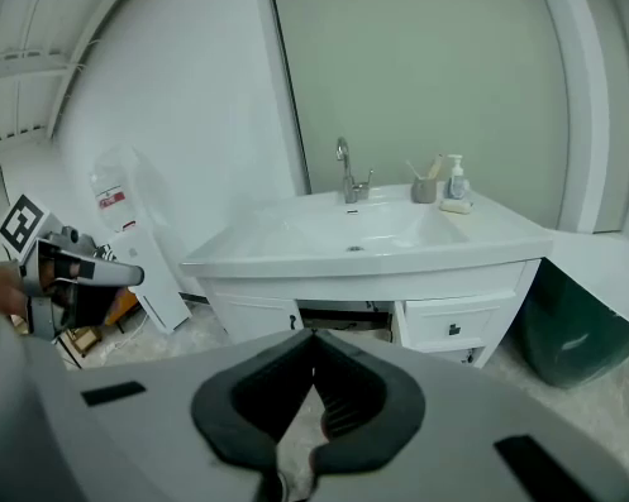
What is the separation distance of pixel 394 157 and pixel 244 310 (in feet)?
2.977

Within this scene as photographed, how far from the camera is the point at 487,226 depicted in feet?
1.304

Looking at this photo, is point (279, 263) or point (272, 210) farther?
point (272, 210)

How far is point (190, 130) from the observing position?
813mm

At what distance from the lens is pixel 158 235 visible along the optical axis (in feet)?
4.285

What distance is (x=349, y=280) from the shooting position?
435 millimetres

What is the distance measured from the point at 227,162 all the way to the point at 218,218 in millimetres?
341

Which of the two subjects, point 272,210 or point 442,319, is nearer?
point 442,319

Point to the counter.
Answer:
[508, 225]

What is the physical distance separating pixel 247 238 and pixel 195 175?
0.675 m

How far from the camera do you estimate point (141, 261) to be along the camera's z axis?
110.3 centimetres

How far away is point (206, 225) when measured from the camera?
1.106 m

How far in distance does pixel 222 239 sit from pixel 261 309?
27.7 centimetres

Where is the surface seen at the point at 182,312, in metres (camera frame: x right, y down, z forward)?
(-1.098, 0.529, 1.390)

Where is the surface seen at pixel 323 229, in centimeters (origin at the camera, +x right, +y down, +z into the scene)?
(3.6, -8.7, 76.4)

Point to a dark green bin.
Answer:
[571, 326]

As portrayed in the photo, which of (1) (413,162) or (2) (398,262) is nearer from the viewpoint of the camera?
(2) (398,262)

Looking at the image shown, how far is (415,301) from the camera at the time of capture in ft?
1.384

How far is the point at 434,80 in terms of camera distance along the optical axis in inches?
22.78
